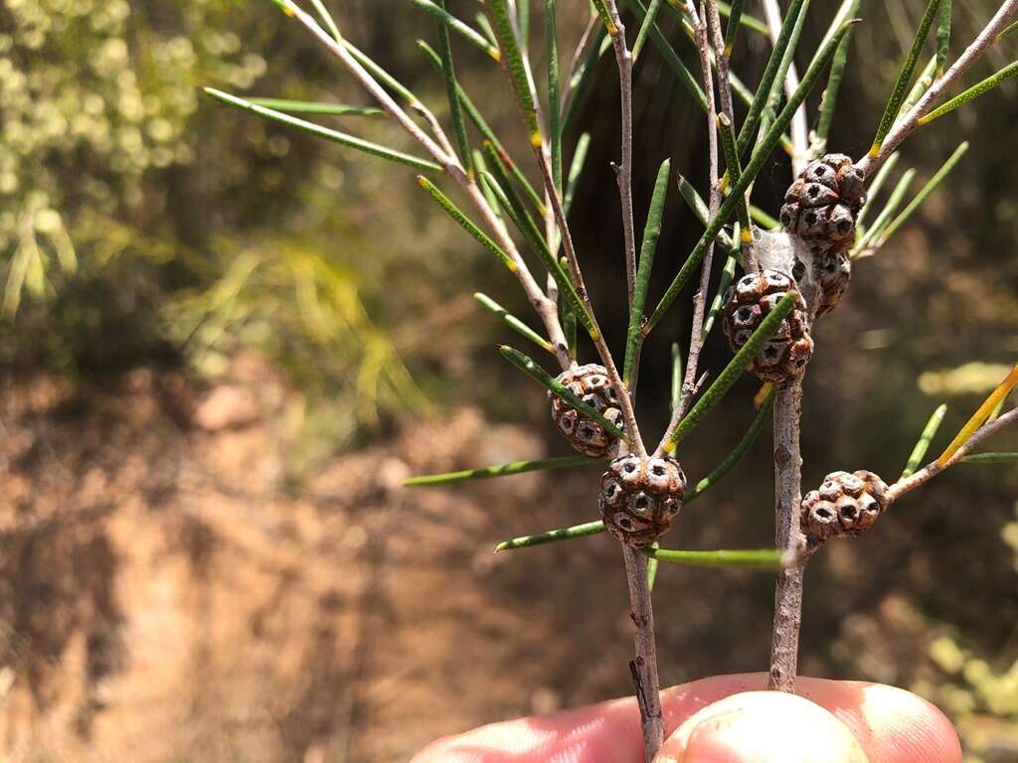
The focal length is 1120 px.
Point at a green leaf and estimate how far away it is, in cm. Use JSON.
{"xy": [748, 175], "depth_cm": 10.1}
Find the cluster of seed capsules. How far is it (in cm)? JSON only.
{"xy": [832, 267], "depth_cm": 11.5}
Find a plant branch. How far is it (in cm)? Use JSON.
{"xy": [786, 536], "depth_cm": 11.3}
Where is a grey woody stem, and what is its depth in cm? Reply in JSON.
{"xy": [708, 256], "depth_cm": 11.3}
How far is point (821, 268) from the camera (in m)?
0.115
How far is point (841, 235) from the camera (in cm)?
11.2
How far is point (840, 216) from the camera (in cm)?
11.1
